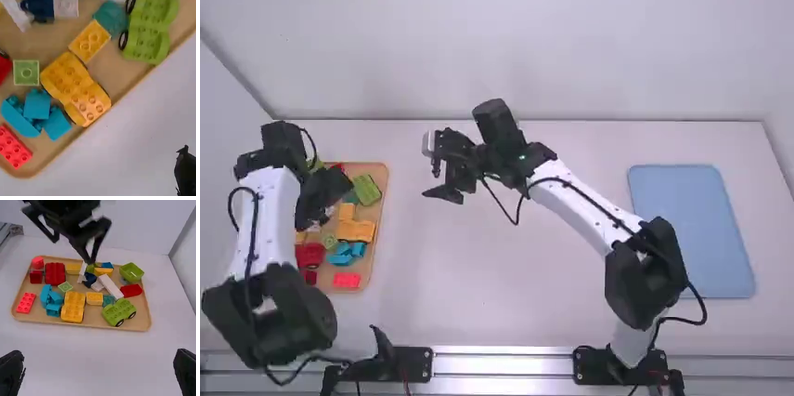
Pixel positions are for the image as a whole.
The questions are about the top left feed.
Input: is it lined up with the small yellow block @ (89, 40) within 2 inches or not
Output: yes
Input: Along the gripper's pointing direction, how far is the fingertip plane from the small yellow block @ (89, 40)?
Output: approx. 0.181 meters
